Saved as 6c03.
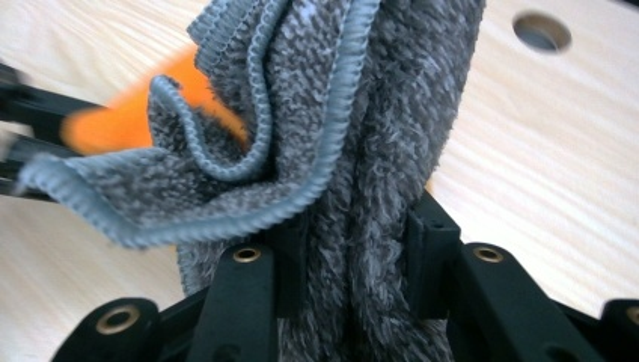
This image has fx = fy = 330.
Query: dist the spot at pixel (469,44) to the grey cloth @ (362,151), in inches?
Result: 1.4in
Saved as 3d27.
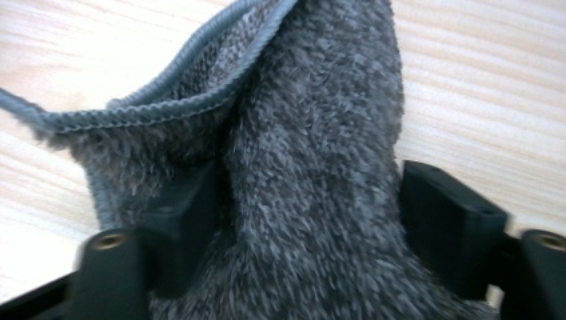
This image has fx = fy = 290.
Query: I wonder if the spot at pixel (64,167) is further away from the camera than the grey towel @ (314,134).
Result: yes
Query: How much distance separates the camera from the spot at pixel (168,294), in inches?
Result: 2.6in
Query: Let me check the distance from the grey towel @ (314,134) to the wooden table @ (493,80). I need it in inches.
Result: 4.5in
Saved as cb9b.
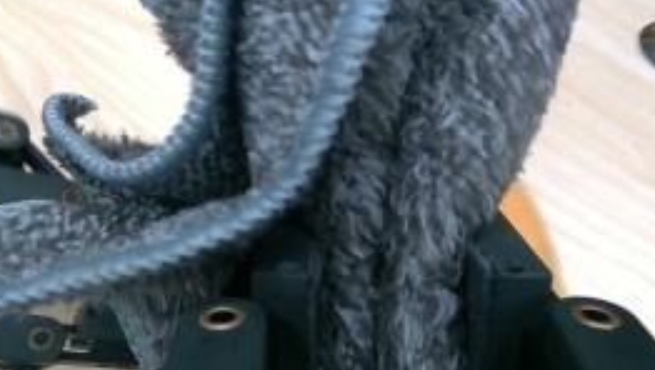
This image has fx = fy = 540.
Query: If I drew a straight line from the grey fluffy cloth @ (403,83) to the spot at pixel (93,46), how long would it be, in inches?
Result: 11.0in
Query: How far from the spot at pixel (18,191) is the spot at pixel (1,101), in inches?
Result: 7.6in
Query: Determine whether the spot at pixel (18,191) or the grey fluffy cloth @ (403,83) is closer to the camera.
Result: the grey fluffy cloth @ (403,83)
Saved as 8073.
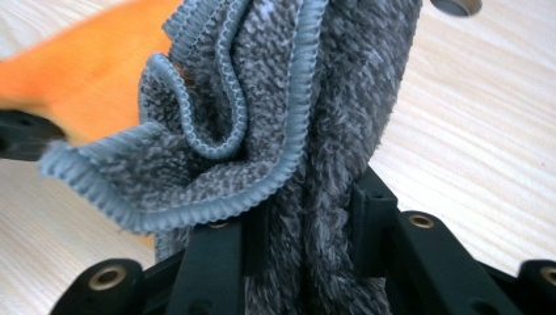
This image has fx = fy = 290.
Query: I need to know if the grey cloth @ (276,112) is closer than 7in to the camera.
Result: yes
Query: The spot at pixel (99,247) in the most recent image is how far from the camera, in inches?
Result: 6.6in
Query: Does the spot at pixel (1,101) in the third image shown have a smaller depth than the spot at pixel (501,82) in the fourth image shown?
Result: no
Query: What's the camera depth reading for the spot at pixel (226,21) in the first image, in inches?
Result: 3.3in
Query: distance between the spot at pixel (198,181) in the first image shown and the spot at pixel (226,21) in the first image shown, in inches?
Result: 1.7in
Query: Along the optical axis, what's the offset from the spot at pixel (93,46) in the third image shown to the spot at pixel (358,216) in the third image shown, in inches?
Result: -8.9in
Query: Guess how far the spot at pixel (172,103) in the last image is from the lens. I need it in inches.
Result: 3.5in
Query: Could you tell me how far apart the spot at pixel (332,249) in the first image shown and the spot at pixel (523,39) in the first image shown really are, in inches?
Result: 11.6in
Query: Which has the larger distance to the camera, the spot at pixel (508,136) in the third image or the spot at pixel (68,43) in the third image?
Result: the spot at pixel (68,43) in the third image
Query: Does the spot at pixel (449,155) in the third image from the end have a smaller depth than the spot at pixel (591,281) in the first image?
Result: yes
